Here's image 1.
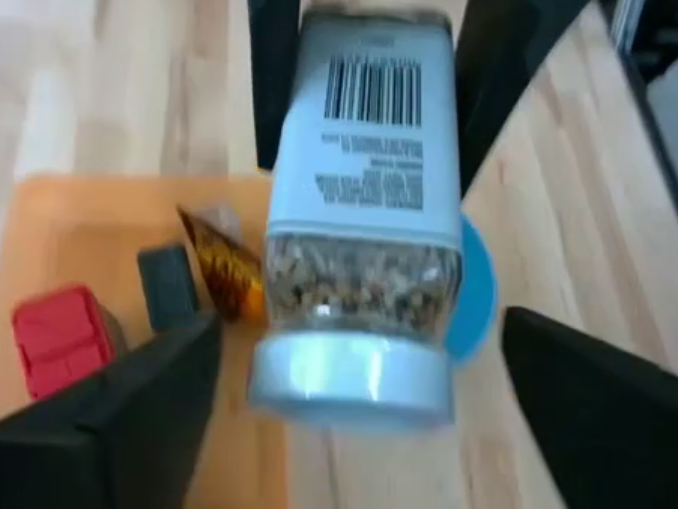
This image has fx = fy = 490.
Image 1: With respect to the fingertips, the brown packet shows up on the left side of the frame.
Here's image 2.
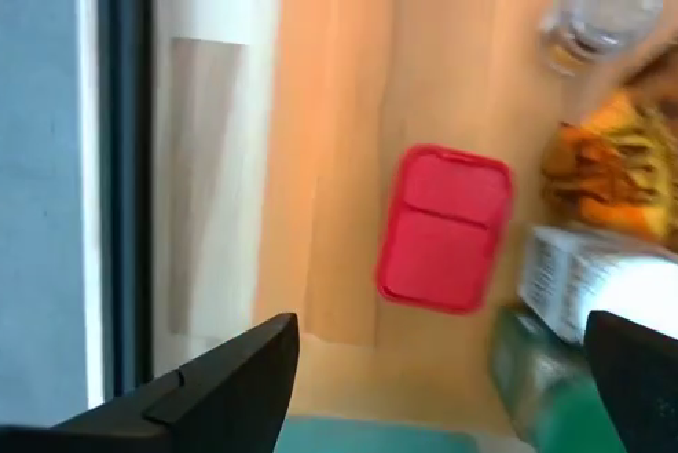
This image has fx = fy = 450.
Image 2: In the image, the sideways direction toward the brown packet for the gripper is right.
